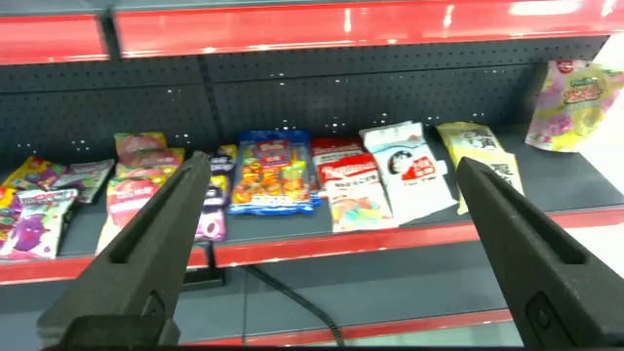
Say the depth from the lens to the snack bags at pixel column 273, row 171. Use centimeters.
66.7 centimeters
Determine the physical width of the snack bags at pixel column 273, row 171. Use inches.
6.4 inches
